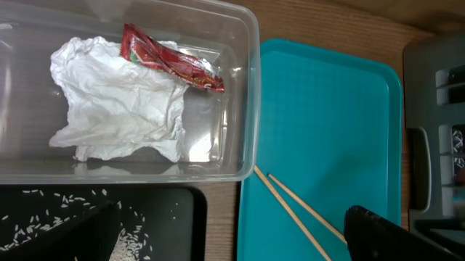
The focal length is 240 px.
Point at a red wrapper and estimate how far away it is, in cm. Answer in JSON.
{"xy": [142, 51], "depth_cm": 28.2}
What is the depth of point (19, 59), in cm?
27.2
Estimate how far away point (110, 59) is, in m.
0.277
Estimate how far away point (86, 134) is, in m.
0.271
